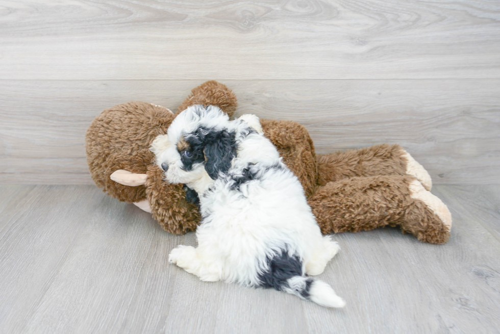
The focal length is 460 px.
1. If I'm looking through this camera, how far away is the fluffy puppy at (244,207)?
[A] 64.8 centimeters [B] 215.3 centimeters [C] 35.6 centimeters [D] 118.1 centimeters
A
